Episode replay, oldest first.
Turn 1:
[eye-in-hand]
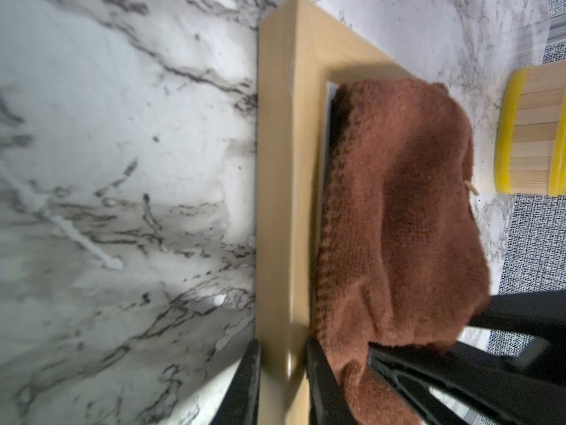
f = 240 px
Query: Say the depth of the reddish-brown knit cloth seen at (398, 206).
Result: 9.5 centimetres
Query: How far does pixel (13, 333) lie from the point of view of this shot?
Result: 5.1 centimetres
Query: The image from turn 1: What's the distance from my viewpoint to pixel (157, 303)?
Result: 7.0 centimetres
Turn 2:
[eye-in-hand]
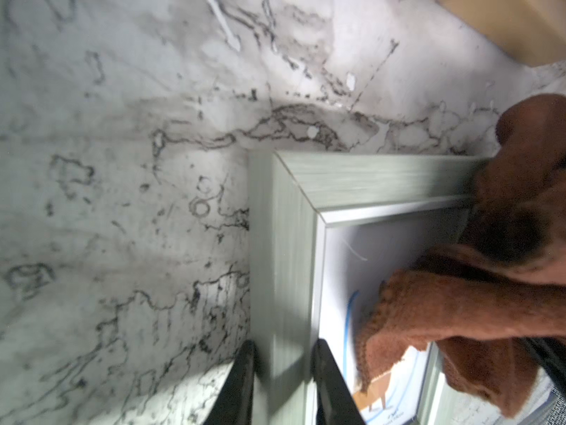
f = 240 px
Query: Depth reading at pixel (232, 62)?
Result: 7.1 centimetres
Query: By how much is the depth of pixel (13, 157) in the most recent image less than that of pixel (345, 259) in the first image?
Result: 3.1 centimetres
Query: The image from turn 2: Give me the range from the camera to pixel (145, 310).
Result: 7.4 centimetres
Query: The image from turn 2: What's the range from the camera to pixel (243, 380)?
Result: 7.2 centimetres
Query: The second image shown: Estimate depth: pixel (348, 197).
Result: 8.4 centimetres
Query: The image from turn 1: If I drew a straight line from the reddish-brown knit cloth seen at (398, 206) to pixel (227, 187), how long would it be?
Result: 6.6 centimetres
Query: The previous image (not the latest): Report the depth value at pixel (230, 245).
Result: 8.3 centimetres
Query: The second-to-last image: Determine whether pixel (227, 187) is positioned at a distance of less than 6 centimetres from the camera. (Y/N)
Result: N
